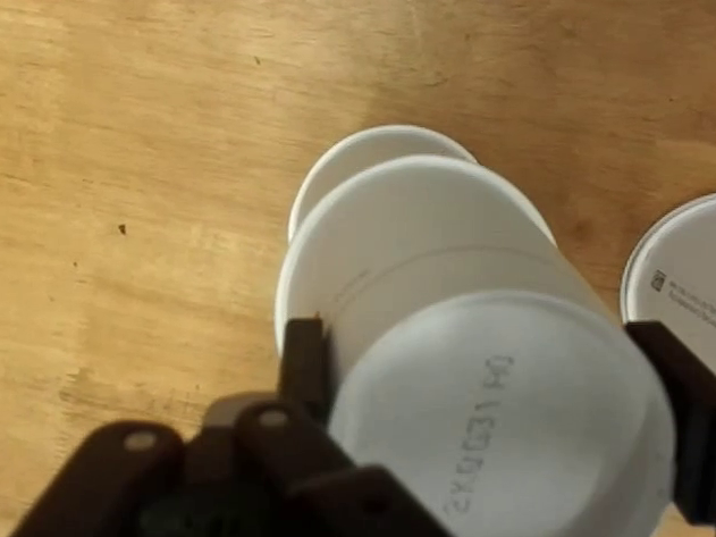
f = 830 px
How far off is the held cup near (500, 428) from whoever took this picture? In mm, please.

Roughly 148 millimeters from the viewpoint.

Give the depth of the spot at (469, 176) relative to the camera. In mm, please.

About 208 millimeters from the camera.

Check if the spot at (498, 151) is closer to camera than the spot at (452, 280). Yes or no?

no

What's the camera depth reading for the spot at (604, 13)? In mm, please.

Close to 337 millimeters.

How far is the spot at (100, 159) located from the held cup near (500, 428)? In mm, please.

The distance is about 264 millimeters.

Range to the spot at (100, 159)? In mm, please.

About 359 millimeters.

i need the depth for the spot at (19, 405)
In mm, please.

I'd estimate 385 millimeters.

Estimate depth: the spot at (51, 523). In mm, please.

Roughly 97 millimeters from the viewpoint.

